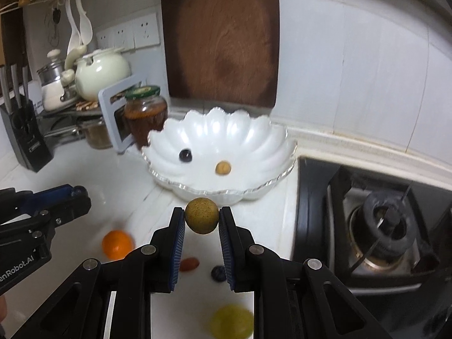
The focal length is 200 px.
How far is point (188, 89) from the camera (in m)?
0.460
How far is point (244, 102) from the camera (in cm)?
41.9
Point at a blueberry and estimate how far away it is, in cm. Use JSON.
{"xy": [218, 274], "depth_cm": 20.7}
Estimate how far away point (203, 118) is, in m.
0.464
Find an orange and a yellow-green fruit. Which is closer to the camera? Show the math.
Orange: at (116, 244), depth ≈ 22.4 cm
Yellow-green fruit: at (201, 211), depth ≈ 11.4 cm
Compare the depths: 11.4 < 22.4
Closer to the camera: yellow-green fruit
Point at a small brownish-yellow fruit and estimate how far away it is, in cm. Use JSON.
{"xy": [224, 168], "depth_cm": 35.2}
